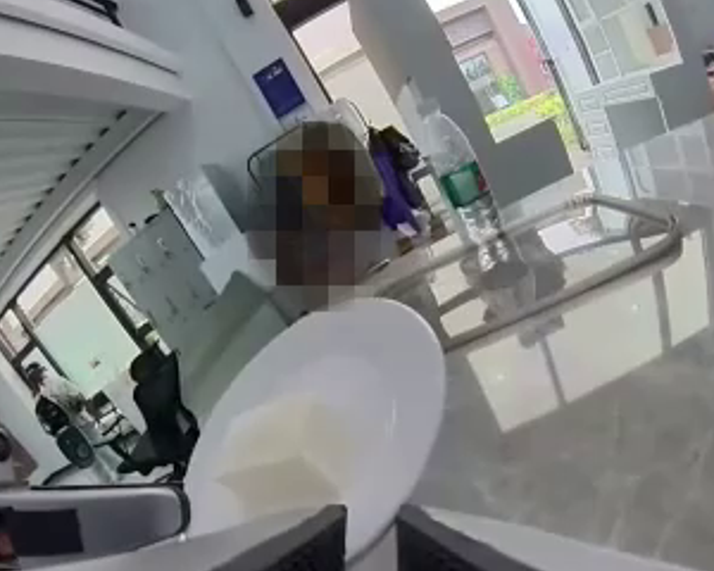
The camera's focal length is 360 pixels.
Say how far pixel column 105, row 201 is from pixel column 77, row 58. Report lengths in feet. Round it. 6 ft
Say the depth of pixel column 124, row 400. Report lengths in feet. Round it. 12 ft
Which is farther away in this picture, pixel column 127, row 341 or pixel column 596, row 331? pixel column 127, row 341
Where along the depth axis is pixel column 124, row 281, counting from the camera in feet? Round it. 10 ft
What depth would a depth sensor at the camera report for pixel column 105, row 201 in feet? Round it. 11 ft
